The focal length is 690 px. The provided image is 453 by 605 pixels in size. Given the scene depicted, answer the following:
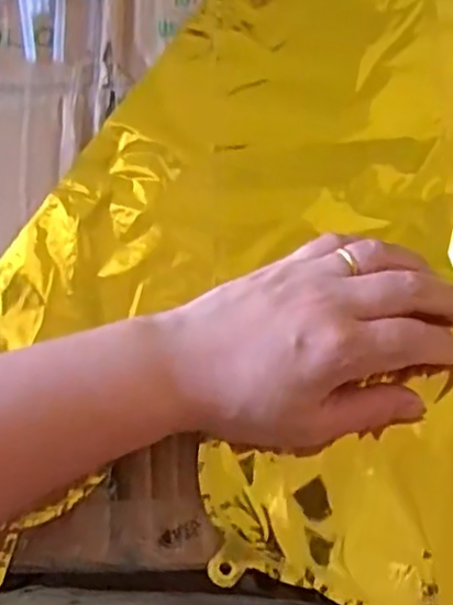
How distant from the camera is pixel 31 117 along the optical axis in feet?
1.266

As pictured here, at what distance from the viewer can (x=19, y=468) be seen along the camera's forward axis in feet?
0.877

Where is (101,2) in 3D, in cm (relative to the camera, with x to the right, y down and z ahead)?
(-7.2, -17.2, 41.2)

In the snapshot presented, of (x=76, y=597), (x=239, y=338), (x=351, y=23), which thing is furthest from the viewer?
(x=76, y=597)

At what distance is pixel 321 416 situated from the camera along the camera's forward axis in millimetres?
294

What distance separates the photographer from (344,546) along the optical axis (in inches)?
12.18

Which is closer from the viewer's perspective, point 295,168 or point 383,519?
point 383,519

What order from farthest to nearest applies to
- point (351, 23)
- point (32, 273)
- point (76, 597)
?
point (76, 597)
point (351, 23)
point (32, 273)

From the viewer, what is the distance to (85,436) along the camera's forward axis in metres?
0.277

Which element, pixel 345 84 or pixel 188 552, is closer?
pixel 188 552

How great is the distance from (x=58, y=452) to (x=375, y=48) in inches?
10.69

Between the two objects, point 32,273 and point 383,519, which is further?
point 32,273

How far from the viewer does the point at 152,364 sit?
28.4 centimetres

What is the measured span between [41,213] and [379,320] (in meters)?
0.185

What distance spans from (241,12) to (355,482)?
0.870 feet

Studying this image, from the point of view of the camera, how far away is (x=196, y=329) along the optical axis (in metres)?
0.297

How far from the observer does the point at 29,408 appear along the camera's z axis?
0.266 metres

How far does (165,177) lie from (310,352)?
0.138m

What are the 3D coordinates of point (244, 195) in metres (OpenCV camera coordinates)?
(0.010, -0.056, 0.366)

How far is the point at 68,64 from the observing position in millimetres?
397

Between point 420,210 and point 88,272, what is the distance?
17.1 centimetres

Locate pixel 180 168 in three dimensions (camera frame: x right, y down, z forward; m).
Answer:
(-0.024, -0.070, 0.370)
